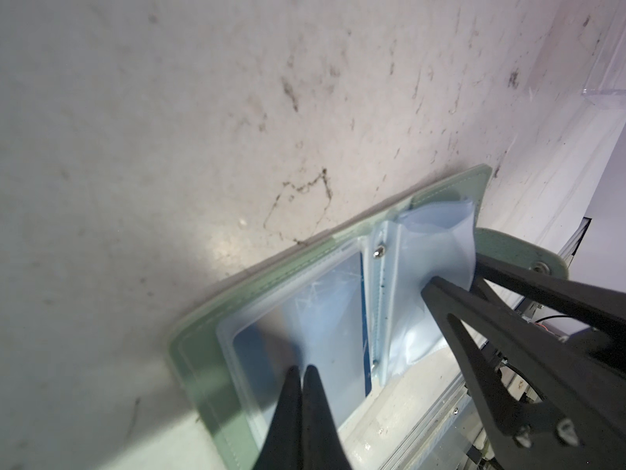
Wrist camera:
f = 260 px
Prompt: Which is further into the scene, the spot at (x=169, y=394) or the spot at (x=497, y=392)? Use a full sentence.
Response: Of the pair the spot at (x=169, y=394) and the spot at (x=497, y=392), the one farther out is the spot at (x=497, y=392).

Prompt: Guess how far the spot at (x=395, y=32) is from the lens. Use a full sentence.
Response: The spot at (x=395, y=32) sits 7.5 cm from the camera.

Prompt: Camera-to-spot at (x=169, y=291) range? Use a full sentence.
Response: The camera depth at the spot at (x=169, y=291) is 6.3 cm.

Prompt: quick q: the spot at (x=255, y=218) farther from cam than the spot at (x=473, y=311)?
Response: no

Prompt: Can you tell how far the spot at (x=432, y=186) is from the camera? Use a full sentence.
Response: From the viewpoint of this photo, the spot at (x=432, y=186) is 11.5 cm away.

